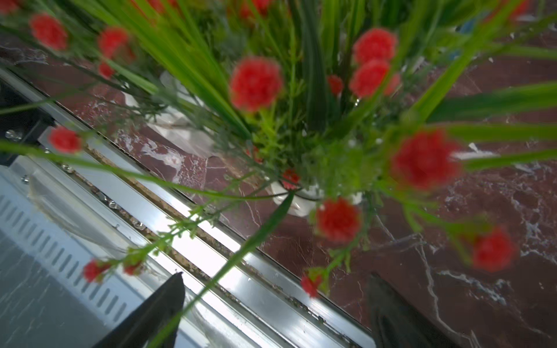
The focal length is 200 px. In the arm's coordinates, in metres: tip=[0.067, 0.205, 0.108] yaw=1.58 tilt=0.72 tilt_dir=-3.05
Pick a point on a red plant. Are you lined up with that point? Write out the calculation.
Red plant: at (49, 32)
Spot straight below the gripper: (282, 255)
Error right in the picture ~ -0.067 m
Error up in the picture ~ 0.081 m
Picture right, in the arm's axes = (cos(yaw), sin(yaw)) = (cos(1.58), sin(1.58)) = (-0.009, 1.000)
Picture up, in the arm's axes = (-sin(yaw), cos(yaw)) = (-1.000, -0.009)
Move = error right * picture right + error up * picture up = -0.067 * (-0.009, 1.000) + 0.081 * (-1.000, -0.009) = (-0.080, -0.068) m
Target = tip + move = (0.067, 0.205) + (-0.080, -0.068) = (-0.013, 0.137) m
Distance to move = sqrt((-0.080)**2 + (-0.068)**2) = 0.105 m
Lined up (within 0.02 m)? 0.105 >= 0.02, so no
